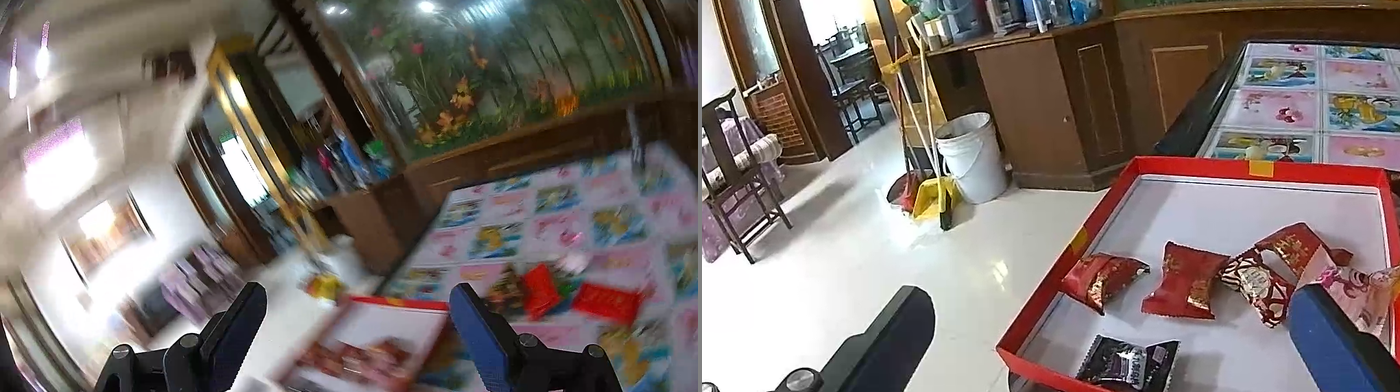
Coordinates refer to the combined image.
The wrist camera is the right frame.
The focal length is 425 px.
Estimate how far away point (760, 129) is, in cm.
328.4
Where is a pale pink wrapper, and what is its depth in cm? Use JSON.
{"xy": [1356, 294], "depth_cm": 23.5}
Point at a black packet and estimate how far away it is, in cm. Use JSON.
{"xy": [1127, 363], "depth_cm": 24.5}
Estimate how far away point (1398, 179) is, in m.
0.35
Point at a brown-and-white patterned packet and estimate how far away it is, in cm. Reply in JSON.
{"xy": [1258, 281], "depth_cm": 27.0}
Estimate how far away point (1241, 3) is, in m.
1.40
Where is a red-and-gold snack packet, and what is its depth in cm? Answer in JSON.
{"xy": [1103, 276], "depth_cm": 29.9}
